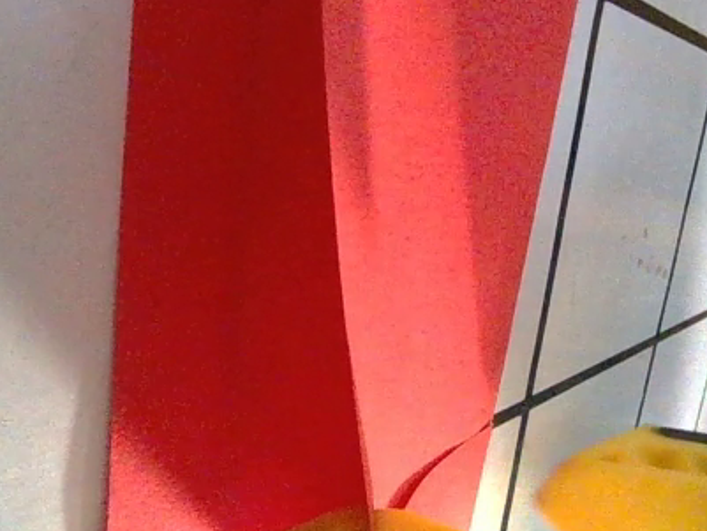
Which lies at a shorter distance from the camera: pixel (80, 270) or the paper plane located at (325, 180)? -> pixel (80, 270)
Camera-to-pixel (122, 133) range? -> 0.077 m
Check whether the distance from the camera to pixel (147, 194) exceeds 0.2 m. Answer yes or no. -> no
Which is closer to the camera if you compare pixel (48, 170) and pixel (677, 161)? -> pixel (48, 170)
Find the depth of pixel (212, 477). -> 0.097 m
From where this photo was taken, how far away is pixel (226, 142)? -> 0.086 m
